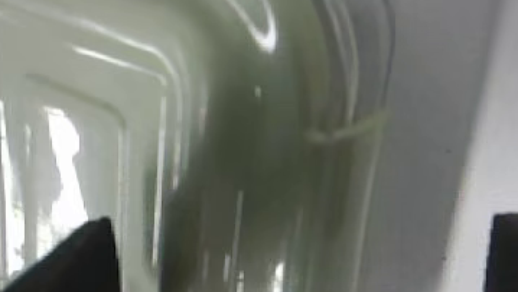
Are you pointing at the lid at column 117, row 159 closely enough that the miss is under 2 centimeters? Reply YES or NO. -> NO
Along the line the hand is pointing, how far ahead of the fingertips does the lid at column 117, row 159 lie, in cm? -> 1.6 centimeters ahead.
